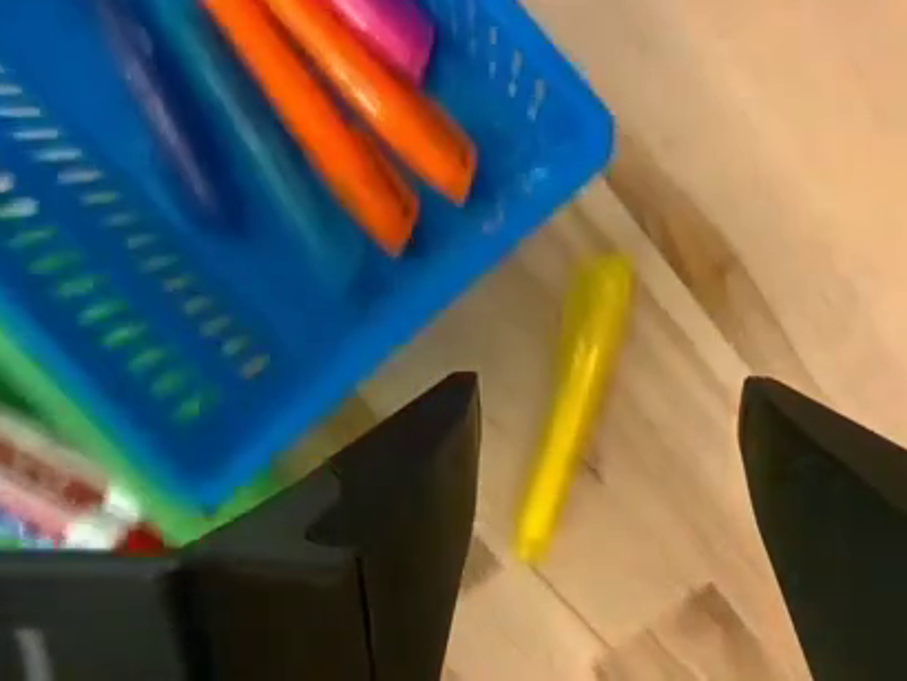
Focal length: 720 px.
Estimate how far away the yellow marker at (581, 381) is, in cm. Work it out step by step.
Physical size ≈ 8.7 cm
Edges: (541, 562), (610, 253)
Apparent size = sqrt((610 - 541)^2 + (562 - 253)^2) = 317 px
Depth = focal length * physical size / apparent size = 720 * 8.7 / 317 = 19.8 cm
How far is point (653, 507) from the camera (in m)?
0.198
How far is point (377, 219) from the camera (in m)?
0.177
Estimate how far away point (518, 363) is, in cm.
19.3
